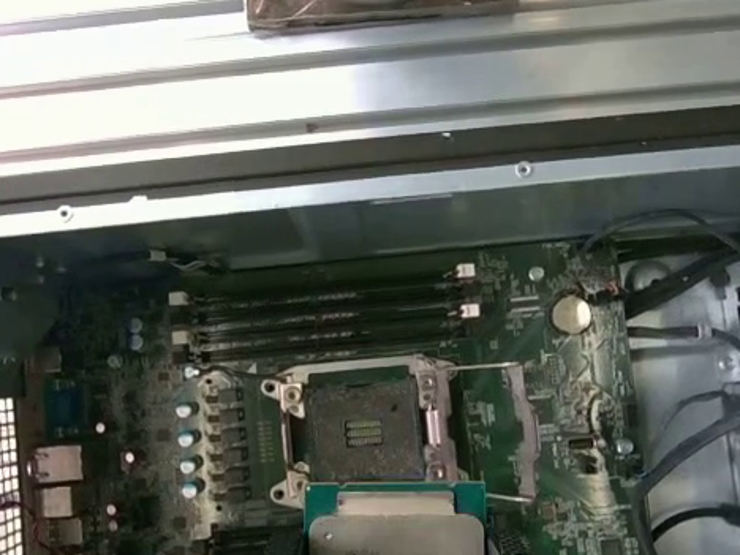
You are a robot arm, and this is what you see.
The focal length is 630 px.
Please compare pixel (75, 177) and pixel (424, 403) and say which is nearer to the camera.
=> I'd say pixel (75, 177).
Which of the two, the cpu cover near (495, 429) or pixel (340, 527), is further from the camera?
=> The cpu cover near (495, 429) is further.
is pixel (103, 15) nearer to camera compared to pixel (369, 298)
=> No
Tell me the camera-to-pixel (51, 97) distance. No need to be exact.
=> 15 in or so.
